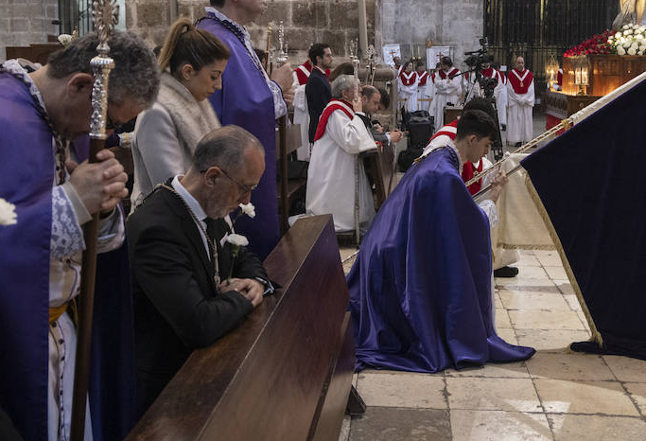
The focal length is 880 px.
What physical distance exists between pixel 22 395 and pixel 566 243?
3270 mm

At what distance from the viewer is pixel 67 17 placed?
19256 millimetres

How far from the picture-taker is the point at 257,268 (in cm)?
284

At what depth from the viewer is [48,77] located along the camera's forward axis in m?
2.15

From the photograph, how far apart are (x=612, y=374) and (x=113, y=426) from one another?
2.82 meters

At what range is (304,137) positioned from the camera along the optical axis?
8.78 meters

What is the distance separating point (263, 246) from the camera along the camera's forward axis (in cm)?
390

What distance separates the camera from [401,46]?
1786 cm

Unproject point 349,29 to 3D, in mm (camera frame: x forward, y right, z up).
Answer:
(7982, 244, 1756)

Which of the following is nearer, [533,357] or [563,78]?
[533,357]

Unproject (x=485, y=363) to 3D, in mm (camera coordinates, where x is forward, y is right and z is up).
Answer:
(4629, 842, -733)

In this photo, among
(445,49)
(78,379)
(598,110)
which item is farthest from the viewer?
(445,49)

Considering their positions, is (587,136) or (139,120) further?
(587,136)

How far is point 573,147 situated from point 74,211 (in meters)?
3.19

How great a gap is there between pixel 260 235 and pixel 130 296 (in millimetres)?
1449

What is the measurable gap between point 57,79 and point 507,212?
3.50m

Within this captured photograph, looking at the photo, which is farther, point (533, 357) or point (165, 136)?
point (533, 357)

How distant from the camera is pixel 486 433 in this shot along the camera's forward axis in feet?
12.5

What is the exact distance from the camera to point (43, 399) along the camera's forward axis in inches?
81.2

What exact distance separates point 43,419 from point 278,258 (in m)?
1.31

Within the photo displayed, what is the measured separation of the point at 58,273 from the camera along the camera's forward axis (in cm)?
220

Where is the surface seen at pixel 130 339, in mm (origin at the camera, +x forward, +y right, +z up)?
(2479, -530, -322)

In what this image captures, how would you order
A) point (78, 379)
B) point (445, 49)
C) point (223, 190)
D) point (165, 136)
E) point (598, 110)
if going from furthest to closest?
point (445, 49) → point (598, 110) → point (165, 136) → point (223, 190) → point (78, 379)
